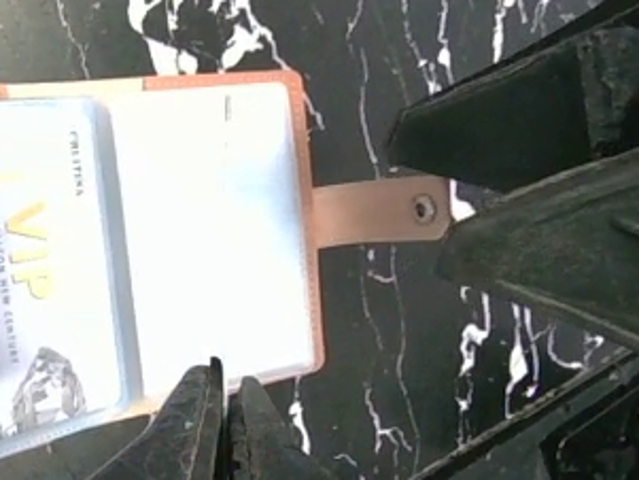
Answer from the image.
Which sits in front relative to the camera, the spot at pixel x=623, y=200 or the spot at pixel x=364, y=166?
The spot at pixel x=623, y=200.
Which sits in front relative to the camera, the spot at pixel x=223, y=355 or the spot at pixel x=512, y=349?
The spot at pixel x=223, y=355.
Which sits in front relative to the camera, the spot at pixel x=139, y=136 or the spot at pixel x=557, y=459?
The spot at pixel x=139, y=136.
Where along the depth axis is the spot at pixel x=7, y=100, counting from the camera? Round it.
22 cm.
